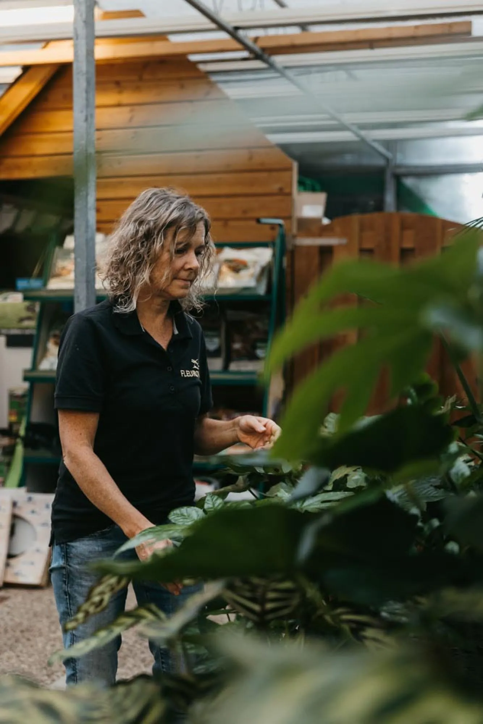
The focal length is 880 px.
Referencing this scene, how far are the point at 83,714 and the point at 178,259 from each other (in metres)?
1.60

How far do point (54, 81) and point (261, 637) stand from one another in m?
5.25

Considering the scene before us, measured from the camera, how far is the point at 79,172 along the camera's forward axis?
39 cm

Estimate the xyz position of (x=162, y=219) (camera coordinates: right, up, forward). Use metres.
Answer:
(-0.18, 0.32, 2.00)

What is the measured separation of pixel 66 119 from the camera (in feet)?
18.0

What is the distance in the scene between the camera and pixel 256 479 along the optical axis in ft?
3.50

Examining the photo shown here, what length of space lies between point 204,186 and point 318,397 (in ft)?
17.0

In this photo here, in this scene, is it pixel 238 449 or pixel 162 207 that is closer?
pixel 162 207

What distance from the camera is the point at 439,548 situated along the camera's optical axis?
55cm

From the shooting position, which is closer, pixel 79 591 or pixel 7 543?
pixel 79 591

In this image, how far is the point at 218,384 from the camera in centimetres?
485

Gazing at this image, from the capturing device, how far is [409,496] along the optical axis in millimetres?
618

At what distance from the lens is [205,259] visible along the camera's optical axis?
87.7 inches

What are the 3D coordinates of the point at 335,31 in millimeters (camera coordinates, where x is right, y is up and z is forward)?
(481, 1694, 4504)

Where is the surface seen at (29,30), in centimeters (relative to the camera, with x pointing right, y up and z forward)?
(-97, 152, 402)

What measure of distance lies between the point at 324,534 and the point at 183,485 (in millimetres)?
1597

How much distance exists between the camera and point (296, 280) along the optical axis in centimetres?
509

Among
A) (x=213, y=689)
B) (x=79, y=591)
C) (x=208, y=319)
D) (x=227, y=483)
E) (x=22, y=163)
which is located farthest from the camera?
(x=208, y=319)

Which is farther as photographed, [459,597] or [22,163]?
[22,163]

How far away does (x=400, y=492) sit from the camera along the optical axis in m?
0.71

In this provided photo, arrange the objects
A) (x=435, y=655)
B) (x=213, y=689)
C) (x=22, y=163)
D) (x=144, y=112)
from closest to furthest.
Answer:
(x=435, y=655)
(x=213, y=689)
(x=144, y=112)
(x=22, y=163)

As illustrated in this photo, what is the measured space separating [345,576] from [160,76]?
205 inches

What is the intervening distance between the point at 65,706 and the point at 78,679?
1403 mm
